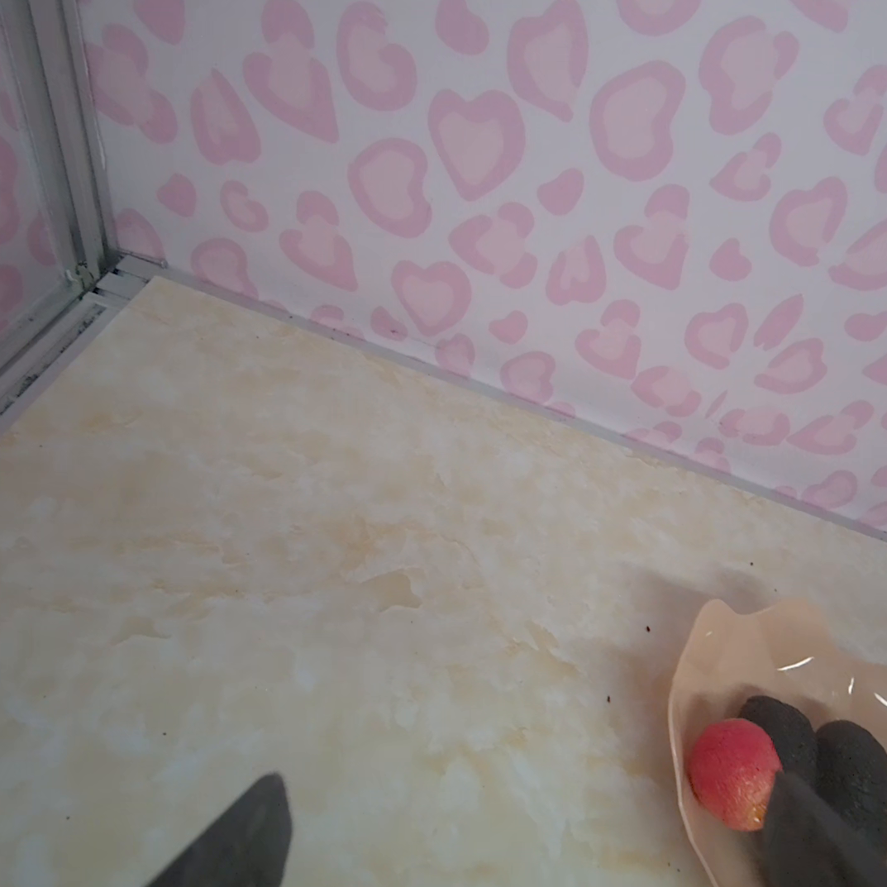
the red fruit at pixel (x=733, y=761) lateral offset relative to the gripper ... Right: 12.7 cm.
the fruit bowl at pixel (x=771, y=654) side relative to gripper (left/right) ... Right.
the red fruit at pixel (x=733, y=761) camera distance ... 33.0 cm.
